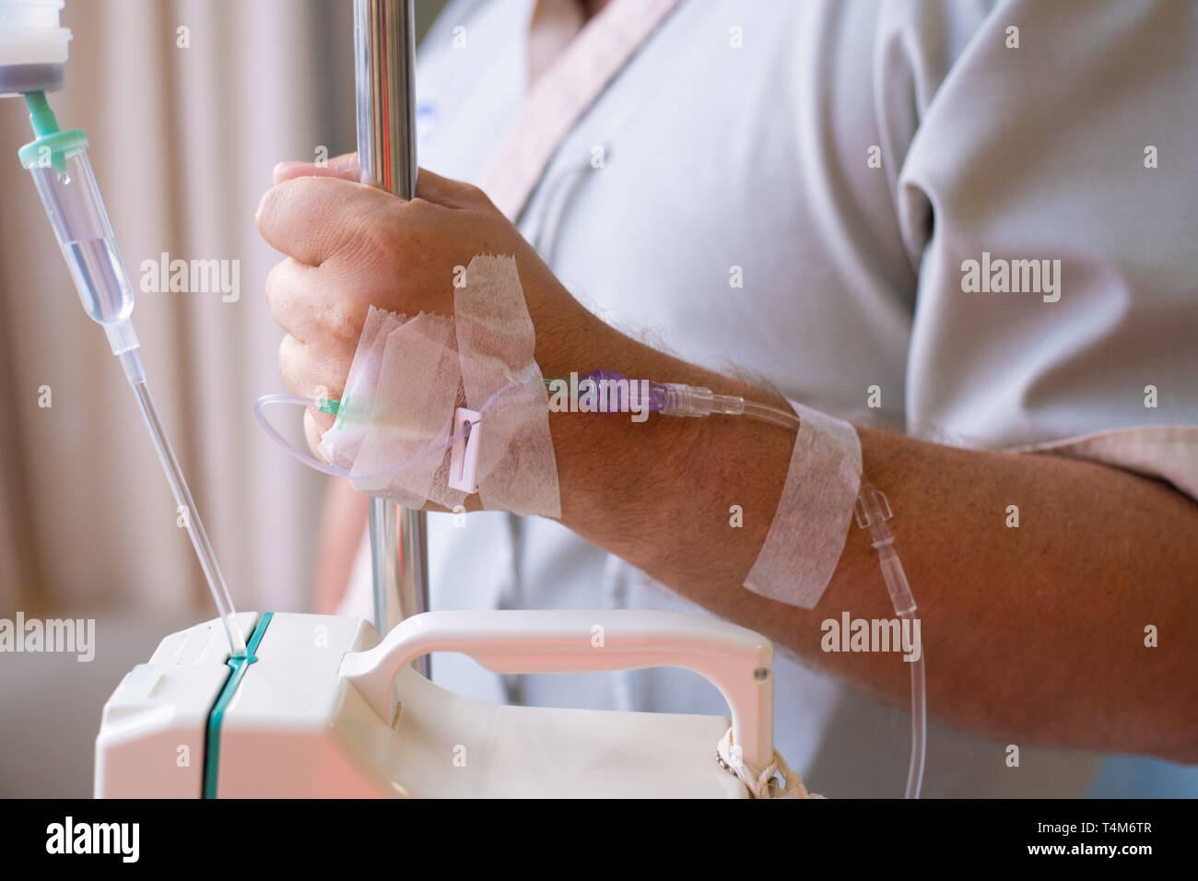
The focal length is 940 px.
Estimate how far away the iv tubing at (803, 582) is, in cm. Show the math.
Endpoints: (795, 404), (905, 797)
True size ≈ 25.4 cm
Size in pixels = √((905 − 795)² + (797 − 404)²) = 408 px
Depth = focal length × true size ÷ size in pixels = 940 × 25.4 ÷ 408 = 58.5 cm
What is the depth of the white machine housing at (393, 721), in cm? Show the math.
Endpoints: (103, 708), (772, 704)
True size ≈ 32.4 cm
Size in pixels = √((772 − 103)² + (708 − 704)²) = 669 px
Depth = focal length × true size ÷ size in pixels = 940 × 32.4 ÷ 669 = 45.5 cm
